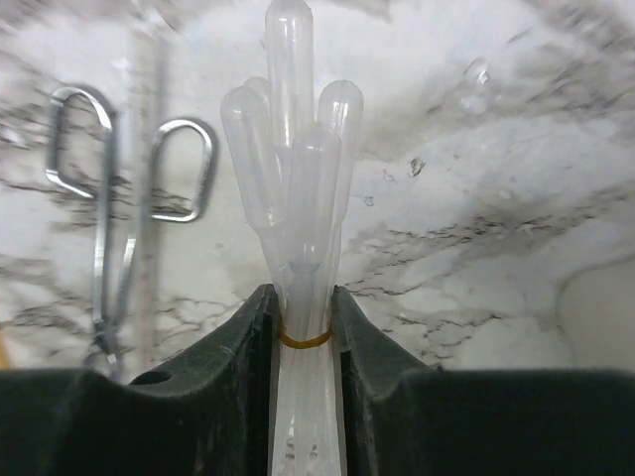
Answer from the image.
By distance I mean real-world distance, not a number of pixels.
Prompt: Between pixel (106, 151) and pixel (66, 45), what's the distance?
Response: 47 millimetres

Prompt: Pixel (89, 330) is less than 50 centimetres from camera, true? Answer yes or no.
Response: yes

